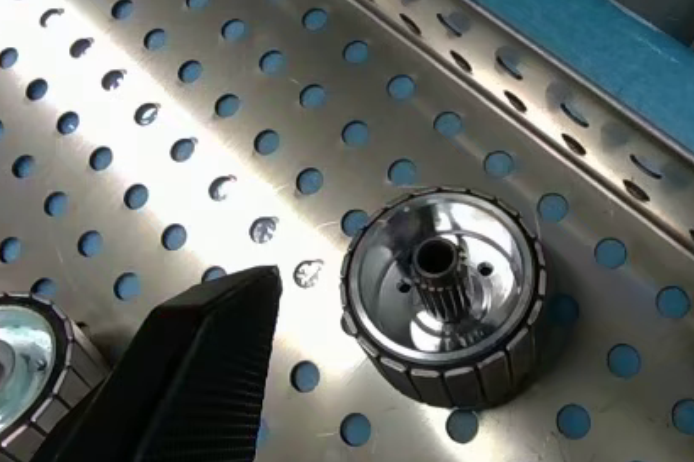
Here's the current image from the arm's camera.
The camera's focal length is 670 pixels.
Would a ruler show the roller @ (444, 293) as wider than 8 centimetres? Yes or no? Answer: no
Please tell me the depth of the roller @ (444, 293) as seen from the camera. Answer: about 11.6 centimetres
